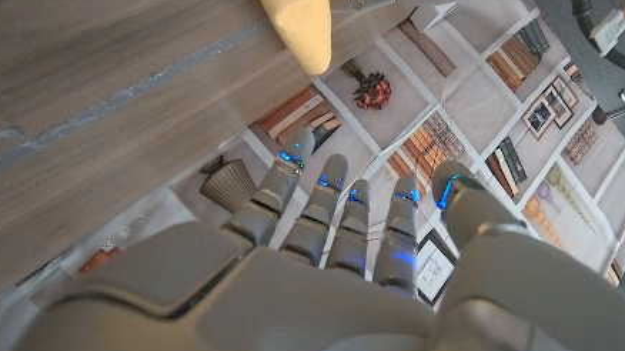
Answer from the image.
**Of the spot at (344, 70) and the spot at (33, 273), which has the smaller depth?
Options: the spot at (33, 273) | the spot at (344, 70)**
the spot at (33, 273)

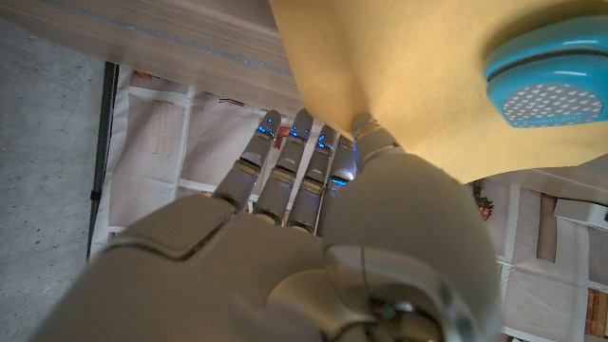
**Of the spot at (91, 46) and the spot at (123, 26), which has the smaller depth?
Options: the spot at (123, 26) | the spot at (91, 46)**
the spot at (123, 26)

